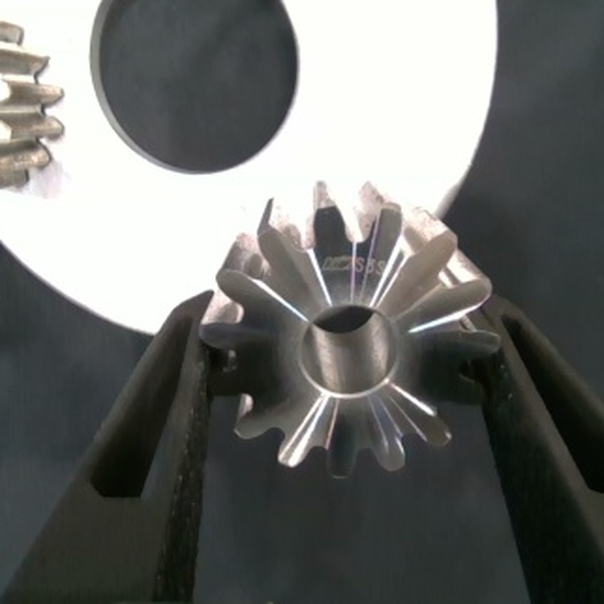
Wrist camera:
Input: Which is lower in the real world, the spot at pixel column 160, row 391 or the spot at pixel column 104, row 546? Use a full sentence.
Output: Of the spot at pixel column 160, row 391 and the spot at pixel column 104, row 546, the spot at pixel column 160, row 391 is lower.
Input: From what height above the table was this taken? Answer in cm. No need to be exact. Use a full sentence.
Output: The camera is 16cm above the table.
